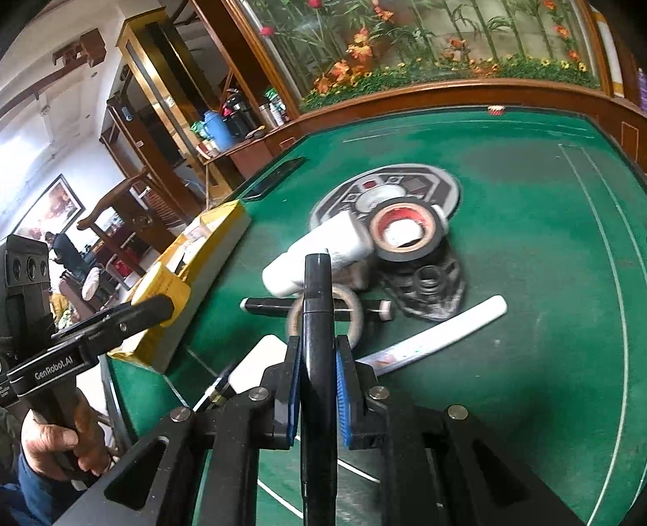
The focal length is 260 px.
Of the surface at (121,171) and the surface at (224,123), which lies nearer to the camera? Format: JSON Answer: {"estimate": "surface at (224,123)"}
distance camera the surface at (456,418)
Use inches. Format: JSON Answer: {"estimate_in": 2.5}
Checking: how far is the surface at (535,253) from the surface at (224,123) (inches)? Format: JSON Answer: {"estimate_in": 78.6}
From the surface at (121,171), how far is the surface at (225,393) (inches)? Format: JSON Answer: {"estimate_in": 207.7}
